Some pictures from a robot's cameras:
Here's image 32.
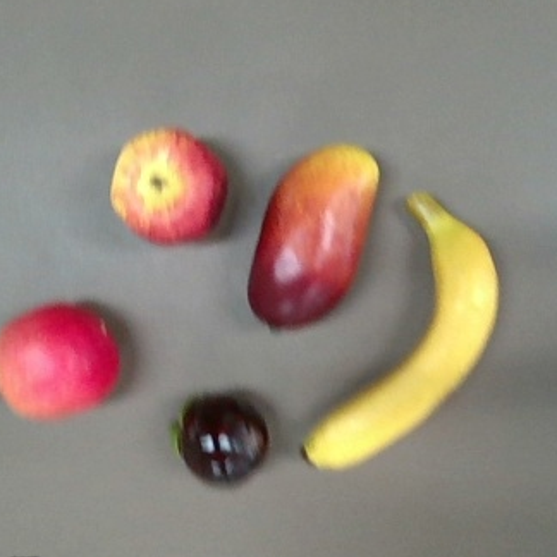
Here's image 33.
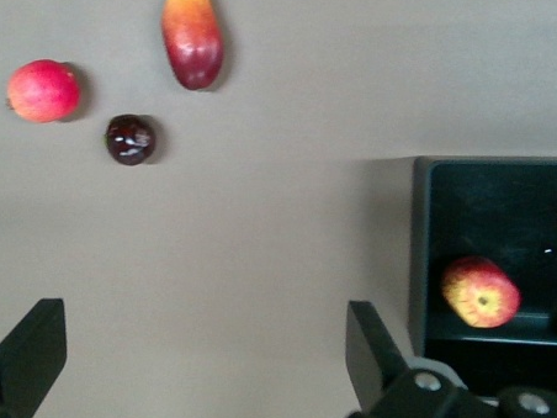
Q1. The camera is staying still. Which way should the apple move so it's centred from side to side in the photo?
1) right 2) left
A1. 2

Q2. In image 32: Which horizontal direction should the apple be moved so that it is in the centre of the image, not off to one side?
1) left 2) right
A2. 2

